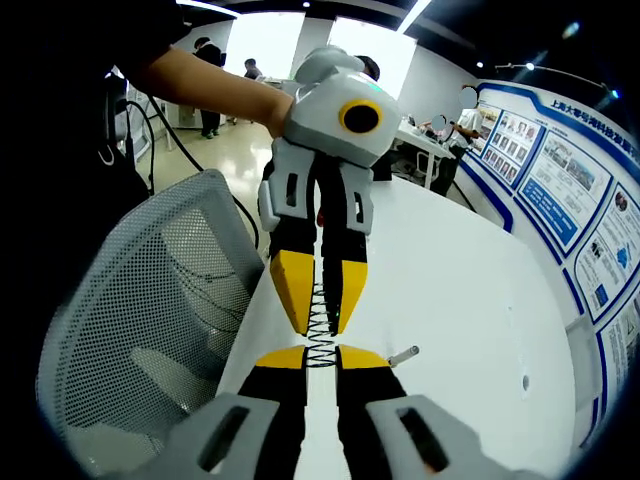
What distance is there between the spot at pixel [422, 267] and the spot at pixel [237, 166], in m? Answer in a sentence.
distance from the spot at pixel [422, 267] to the spot at pixel [237, 166] is roughly 2.159 m
What distance is there between the spot at pixel [365, 135] and the spot at pixel [203, 245], in m? Answer in a sentence.
distance from the spot at pixel [365, 135] to the spot at pixel [203, 245] is roughly 0.214 m
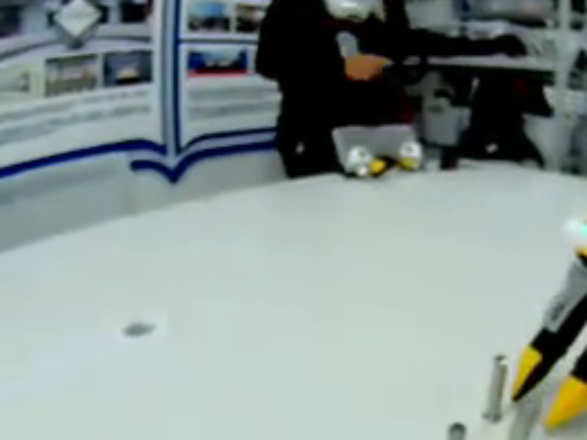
What distance is there between the spot at pixel [143, 401] and the spot at pixel [225, 372], in m? Answer in a sentence.
distance from the spot at pixel [143, 401] to the spot at pixel [225, 372] is roughly 0.087 m
What distance is there between the spot at pixel [83, 338] and the spot at pixel [563, 376], in m? Answer in a sentence.
distance from the spot at pixel [83, 338] to the spot at pixel [563, 376] is roughly 0.534 m
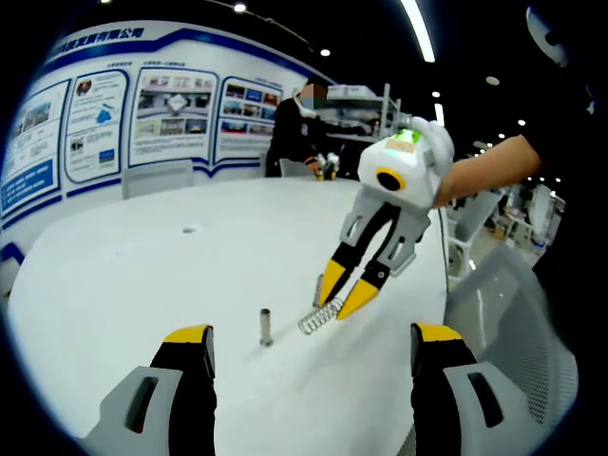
What distance is there between the spot at pixel [193, 180] and the spot at pixel [389, 103], in m? Answer in a sentence.
distance from the spot at pixel [193, 180] to the spot at pixel [389, 103] is roughly 2.301 m
What distance is there between the spot at pixel [284, 384] and the spot at pixel [399, 126], in m? Answer in a sentence.
distance from the spot at pixel [284, 384] to the spot at pixel [399, 126] is roughly 3.398 m
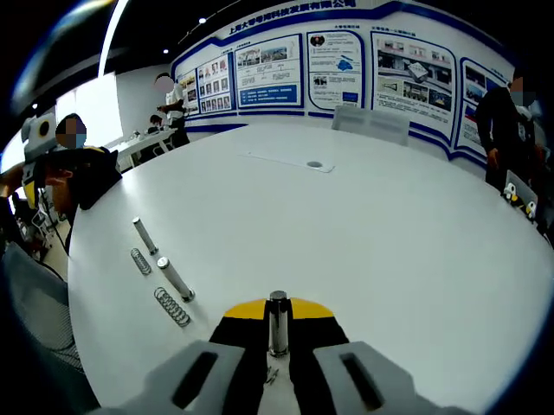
What distance is there between the spot at pixel [346, 317] and the spot at pixel [248, 264], in m? Answer in a sentence.
distance from the spot at pixel [346, 317] to the spot at pixel [248, 264] is roughly 0.120 m
What distance is there between the spot at pixel [263, 77] and the spot at pixel [417, 157], in m? Answer in a sentence.
distance from the spot at pixel [263, 77] to the spot at pixel [417, 157] is roughly 2.353 m
